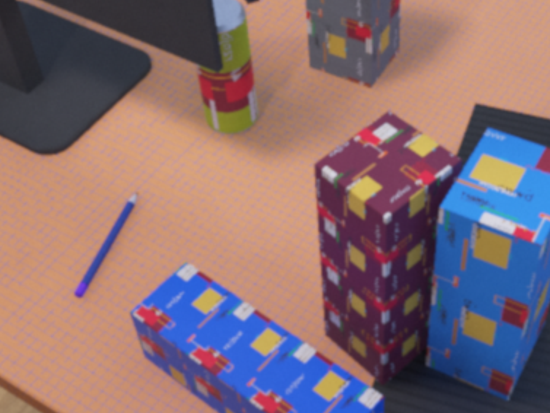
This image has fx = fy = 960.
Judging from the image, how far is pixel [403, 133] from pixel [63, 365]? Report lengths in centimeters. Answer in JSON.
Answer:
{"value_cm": 35.0}
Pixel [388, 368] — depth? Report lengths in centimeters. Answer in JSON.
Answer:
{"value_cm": 74.8}
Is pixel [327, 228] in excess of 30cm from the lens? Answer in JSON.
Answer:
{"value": true}
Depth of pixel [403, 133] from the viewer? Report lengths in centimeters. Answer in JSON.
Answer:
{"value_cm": 65.0}
